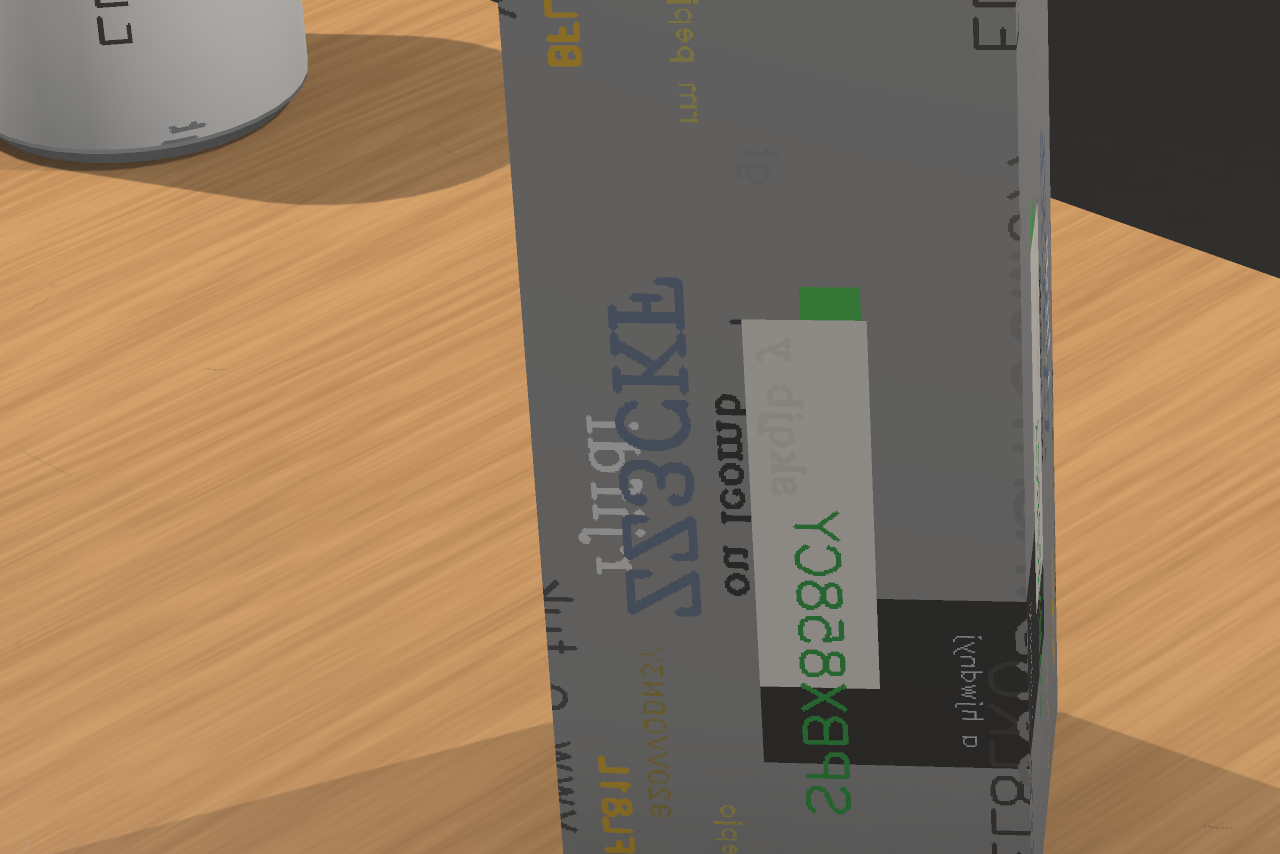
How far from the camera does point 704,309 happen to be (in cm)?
62.9

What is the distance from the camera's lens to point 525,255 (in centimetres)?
62.8

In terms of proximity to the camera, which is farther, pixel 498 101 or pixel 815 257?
pixel 498 101

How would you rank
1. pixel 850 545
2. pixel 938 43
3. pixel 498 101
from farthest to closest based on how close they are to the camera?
1. pixel 498 101
2. pixel 850 545
3. pixel 938 43

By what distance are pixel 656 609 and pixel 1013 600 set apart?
52 mm

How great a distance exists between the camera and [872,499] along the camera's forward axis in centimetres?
63.9

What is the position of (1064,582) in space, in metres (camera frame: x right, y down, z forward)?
(0.073, 0.027, 0.771)

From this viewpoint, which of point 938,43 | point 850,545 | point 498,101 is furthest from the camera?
point 498,101

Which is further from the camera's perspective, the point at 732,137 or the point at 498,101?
the point at 498,101

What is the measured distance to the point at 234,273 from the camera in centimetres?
89.6

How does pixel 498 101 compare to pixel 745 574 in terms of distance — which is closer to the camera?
pixel 745 574

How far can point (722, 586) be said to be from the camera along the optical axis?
65.0 centimetres

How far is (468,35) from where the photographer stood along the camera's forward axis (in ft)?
3.268

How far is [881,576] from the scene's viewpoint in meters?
0.645

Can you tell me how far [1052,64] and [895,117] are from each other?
2.262 metres

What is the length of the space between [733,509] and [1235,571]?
15.6 centimetres

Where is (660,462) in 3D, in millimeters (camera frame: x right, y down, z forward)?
(3, 5, 641)

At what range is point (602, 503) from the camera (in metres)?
0.646

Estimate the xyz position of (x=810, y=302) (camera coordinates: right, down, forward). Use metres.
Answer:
(0.024, -0.017, 0.626)

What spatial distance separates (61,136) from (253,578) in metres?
0.184

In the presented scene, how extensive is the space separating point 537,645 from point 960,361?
0.512ft

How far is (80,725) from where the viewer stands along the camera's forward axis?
2.454ft
